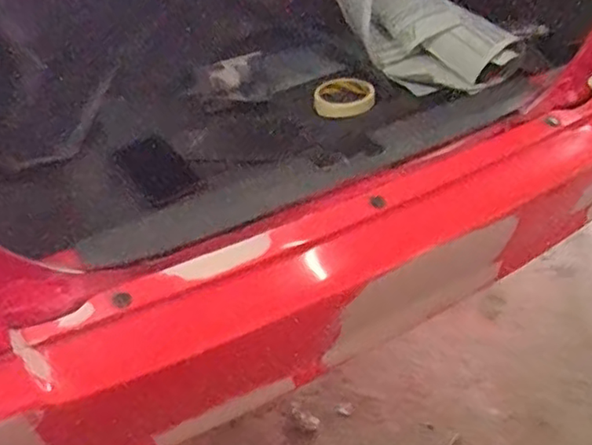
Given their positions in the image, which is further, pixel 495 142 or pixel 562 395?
pixel 562 395

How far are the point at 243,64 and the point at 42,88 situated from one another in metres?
0.316

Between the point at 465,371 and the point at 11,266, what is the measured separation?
3.959ft

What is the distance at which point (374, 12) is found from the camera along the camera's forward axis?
1074 mm

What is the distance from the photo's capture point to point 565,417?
57.20 inches

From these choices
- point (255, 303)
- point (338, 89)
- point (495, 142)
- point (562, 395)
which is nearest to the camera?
point (255, 303)

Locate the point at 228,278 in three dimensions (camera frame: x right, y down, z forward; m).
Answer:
(-0.070, 0.059, 0.644)

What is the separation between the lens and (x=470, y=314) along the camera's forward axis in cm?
161.0

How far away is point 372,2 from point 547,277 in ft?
3.273

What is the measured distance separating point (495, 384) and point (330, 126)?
2.857ft

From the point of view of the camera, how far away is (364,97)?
100.0 centimetres

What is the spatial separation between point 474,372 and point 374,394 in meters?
0.255

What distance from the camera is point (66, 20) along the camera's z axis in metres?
0.922

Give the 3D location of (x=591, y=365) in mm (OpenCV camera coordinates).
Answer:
(742, 360, 1543)

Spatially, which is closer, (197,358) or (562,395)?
(197,358)

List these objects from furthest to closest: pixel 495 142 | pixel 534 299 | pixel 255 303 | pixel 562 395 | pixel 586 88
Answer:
pixel 534 299, pixel 562 395, pixel 586 88, pixel 495 142, pixel 255 303

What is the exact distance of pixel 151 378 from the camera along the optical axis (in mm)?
604

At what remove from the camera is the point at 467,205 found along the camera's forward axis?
762mm

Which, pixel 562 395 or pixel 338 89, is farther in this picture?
pixel 562 395

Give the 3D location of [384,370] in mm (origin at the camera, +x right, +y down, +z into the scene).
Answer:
(220, 369, 1534)

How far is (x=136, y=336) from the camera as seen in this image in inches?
23.81

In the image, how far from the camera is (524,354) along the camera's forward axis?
5.097 feet

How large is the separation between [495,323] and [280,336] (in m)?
1.074
